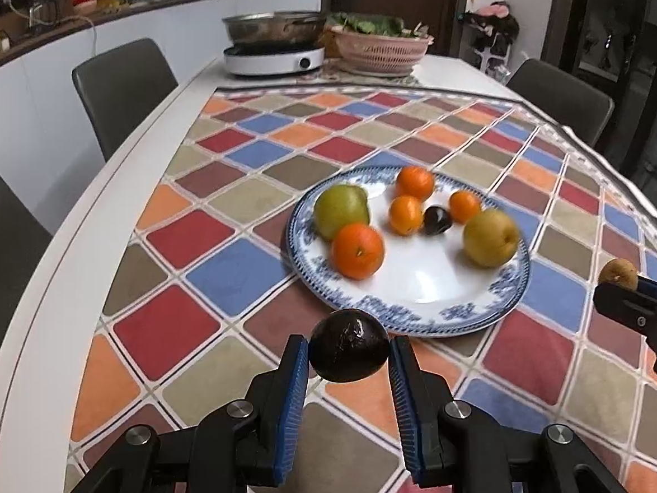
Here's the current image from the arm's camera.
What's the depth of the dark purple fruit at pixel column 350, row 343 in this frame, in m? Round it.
Roughly 0.11 m
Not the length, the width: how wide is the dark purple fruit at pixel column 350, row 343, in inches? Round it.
Roughly 1 in
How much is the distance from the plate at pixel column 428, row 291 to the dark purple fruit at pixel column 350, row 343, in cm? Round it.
Roughly 16 cm
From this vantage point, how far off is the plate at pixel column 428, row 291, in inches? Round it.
Roughly 10 in
